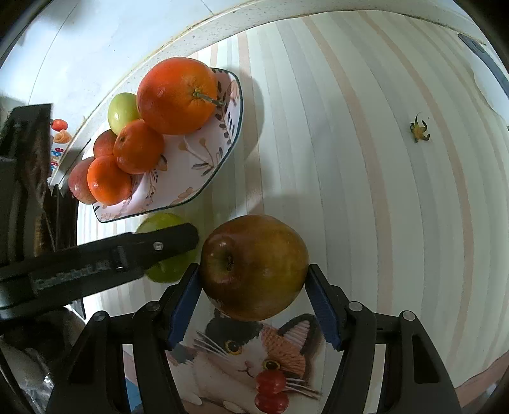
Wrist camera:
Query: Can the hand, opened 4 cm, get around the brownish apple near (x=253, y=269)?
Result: no
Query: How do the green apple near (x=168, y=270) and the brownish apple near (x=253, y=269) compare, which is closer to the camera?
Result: brownish apple
